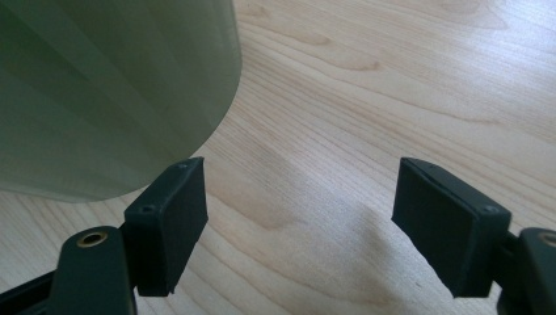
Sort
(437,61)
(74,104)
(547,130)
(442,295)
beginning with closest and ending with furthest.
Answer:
(74,104) → (442,295) → (547,130) → (437,61)

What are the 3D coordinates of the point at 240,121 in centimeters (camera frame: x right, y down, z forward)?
(-2.0, -2.0, 15.8)

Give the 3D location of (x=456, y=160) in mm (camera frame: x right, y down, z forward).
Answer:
(86, 2, 136)

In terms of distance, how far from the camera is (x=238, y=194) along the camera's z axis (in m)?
0.142

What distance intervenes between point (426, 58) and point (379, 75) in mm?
29

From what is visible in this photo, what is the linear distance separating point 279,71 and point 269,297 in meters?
0.120

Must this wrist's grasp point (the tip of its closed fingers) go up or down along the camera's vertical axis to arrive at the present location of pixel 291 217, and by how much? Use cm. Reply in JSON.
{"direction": "down", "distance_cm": 2.2}

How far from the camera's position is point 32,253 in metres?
0.144

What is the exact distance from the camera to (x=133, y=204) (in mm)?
69

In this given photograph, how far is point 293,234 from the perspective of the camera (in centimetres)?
13.2

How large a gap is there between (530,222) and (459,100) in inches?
2.56

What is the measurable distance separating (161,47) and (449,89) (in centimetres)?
14.2

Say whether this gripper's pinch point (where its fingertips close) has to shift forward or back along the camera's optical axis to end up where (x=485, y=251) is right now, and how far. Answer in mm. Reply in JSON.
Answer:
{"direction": "back", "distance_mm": 46}

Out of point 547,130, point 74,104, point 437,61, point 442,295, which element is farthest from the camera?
point 437,61

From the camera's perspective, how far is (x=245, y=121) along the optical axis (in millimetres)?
158

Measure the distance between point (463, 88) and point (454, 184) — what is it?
0.100 metres

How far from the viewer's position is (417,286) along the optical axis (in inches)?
4.65

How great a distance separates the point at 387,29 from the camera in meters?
0.171

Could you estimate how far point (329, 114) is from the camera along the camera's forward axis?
15.4cm

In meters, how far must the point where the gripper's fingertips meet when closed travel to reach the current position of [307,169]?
0.031

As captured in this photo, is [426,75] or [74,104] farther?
[426,75]

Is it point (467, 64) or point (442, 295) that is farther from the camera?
point (467, 64)

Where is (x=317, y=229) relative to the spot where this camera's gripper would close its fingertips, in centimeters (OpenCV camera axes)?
(1.0, 2.7, 1.9)

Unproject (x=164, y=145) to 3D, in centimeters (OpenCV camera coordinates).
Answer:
(-5.3, -0.6, 13.5)

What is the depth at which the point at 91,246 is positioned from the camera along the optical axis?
0.202ft

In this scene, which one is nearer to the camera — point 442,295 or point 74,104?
point 74,104

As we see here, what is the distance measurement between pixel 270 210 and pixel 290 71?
82 mm
